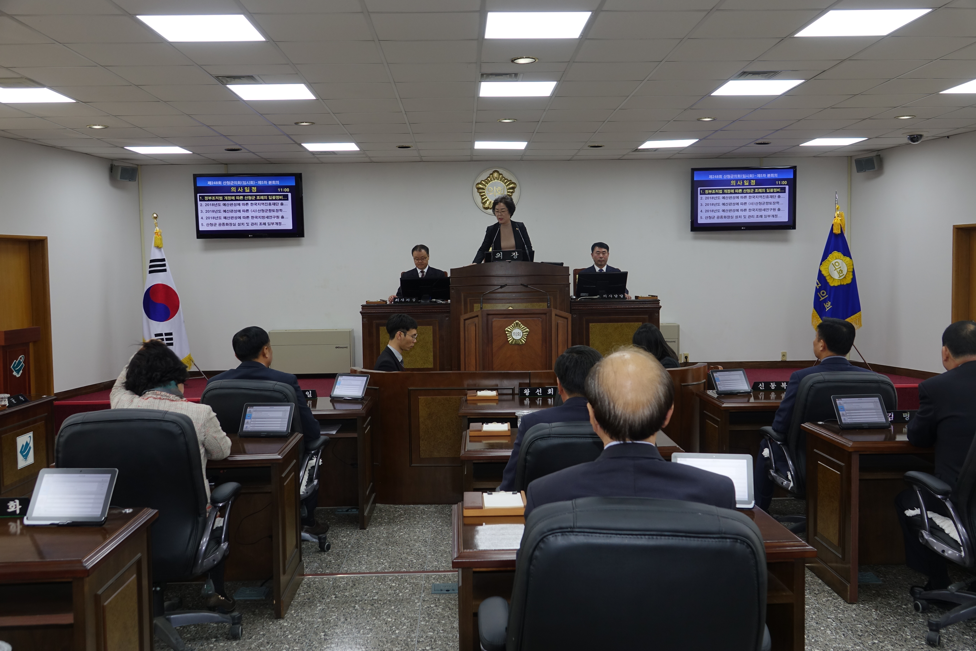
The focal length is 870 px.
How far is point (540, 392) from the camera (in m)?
5.68
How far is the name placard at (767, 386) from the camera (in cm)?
585.3
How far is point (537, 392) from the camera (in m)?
5.68
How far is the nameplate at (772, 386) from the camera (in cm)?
585.3
